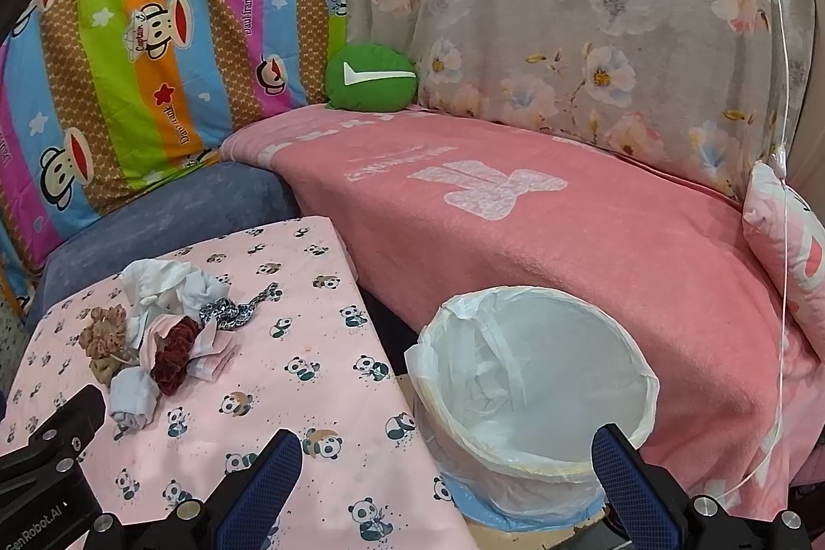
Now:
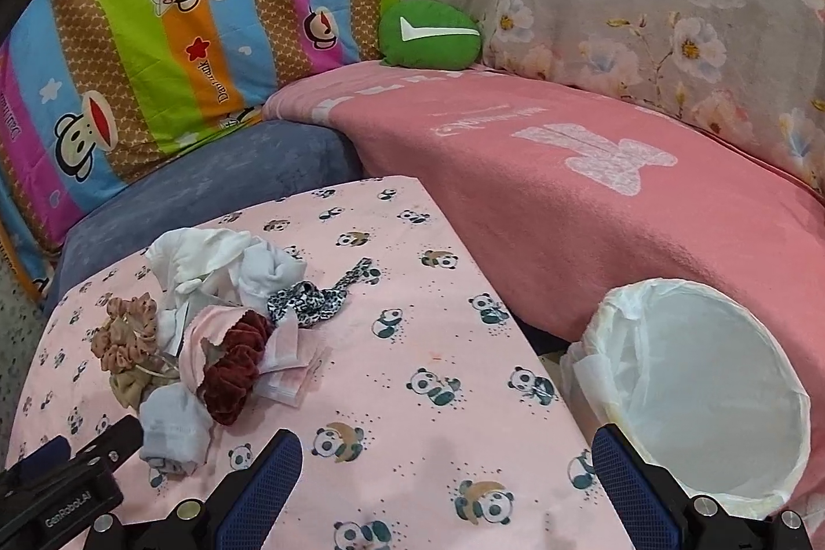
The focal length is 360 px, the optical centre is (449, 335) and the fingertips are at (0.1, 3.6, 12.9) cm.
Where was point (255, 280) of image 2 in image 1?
[192, 297]
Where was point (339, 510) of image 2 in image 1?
[230, 446]
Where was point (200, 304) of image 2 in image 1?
[156, 313]
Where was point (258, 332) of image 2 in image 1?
[190, 329]
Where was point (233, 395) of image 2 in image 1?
[171, 369]
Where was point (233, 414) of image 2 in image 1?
[171, 384]
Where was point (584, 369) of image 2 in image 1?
[409, 355]
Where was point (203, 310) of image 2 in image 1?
[157, 317]
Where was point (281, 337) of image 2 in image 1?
[204, 333]
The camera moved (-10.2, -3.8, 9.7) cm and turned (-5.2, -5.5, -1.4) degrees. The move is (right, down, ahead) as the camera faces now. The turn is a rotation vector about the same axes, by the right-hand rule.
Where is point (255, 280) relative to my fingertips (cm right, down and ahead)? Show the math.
Same point in image 1: (192, 297)
Lens distortion: too large to triangulate
Depth ≈ 25.5 cm
Right of the camera ≈ -15.5 cm
Down from the camera ≈ -4.3 cm
Offset = (right, down, depth) - fingertips = (-15.5, -4.3, 25.5) - (0.1, 3.6, 12.9) = (-15.6, -7.9, 12.6) cm
Between the fingers? no
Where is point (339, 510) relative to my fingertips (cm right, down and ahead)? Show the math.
Same point in image 1: (230, 446)
Lens distortion: significant, but it mostly cancels in the depth
Corrected for the turn = (230, 446) rotated by (5.2, 5.5, 1.4) degrees = (277, 402)
Shift in y = 402 - 510 = -108 px
Pixels from centre = 402 - 335 = 67 px
Depth = (focal length × move down - pixels from centre × move ahead) / shift = (360 × (-3.8) - 67 × 9.7) / (-108) = (-1368 - 649.9) / (-108) = -2017.9 / (-108) = 18.7 cm
Right of the camera ≈ -6.5 cm
Down from the camera ≈ 10.3 cm
Offset = (right, down, depth) - fingertips = (-6.5, 10.3, 18.7) - (0.1, 3.6, 12.9) = (-6.6, 6.7, 5.8) cm
Between the fingers? no
